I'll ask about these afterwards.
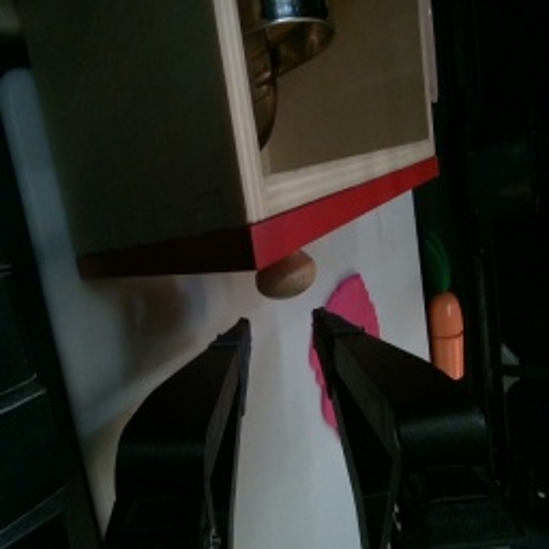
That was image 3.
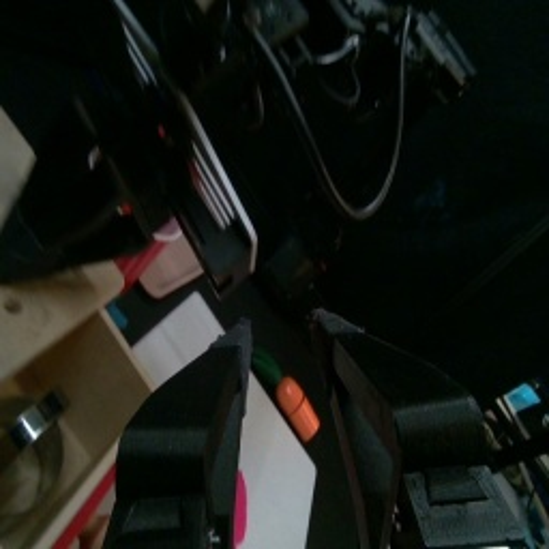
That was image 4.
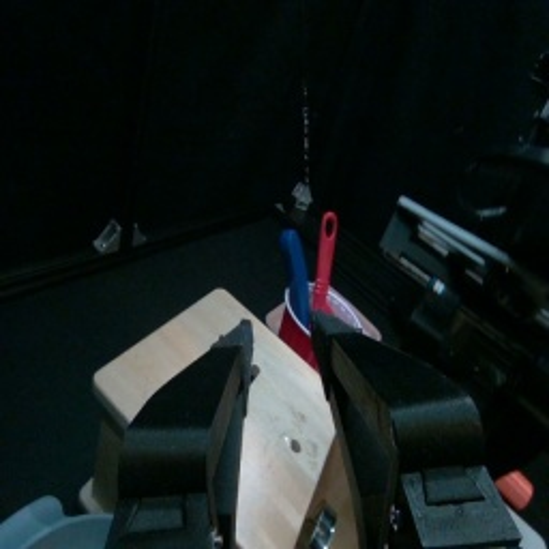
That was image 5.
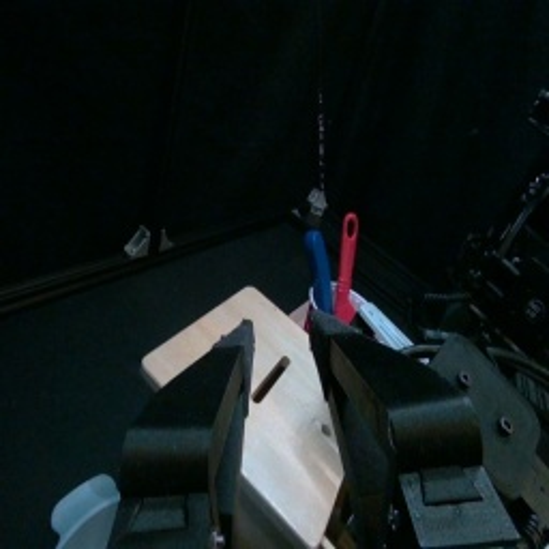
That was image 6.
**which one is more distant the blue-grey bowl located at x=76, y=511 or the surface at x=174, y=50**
The surface at x=174, y=50.

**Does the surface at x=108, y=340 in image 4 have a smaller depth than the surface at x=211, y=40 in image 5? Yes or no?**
Yes.

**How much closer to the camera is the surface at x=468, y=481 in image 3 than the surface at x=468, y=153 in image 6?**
27.0 in.

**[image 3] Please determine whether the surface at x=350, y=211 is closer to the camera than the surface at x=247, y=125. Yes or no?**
No.

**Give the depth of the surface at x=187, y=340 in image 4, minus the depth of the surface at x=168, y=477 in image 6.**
12.1 in.

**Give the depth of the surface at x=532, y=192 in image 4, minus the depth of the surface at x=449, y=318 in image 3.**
8.0 in.

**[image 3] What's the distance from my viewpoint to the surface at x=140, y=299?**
Approximately 5.5 in.

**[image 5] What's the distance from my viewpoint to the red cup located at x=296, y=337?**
Approximately 14.2 in.

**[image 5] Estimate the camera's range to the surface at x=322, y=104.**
Approximately 32.8 in.

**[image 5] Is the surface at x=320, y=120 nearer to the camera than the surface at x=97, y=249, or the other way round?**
The surface at x=97, y=249.

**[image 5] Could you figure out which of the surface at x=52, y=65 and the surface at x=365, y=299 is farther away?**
The surface at x=365, y=299.

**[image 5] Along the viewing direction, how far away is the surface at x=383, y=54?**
Approximately 31.7 in.

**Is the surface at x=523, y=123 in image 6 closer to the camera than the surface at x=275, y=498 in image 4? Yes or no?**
No.

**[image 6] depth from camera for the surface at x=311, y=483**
Approximately 8.9 in.

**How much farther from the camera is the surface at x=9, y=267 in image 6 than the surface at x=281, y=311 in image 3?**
5.6 in.

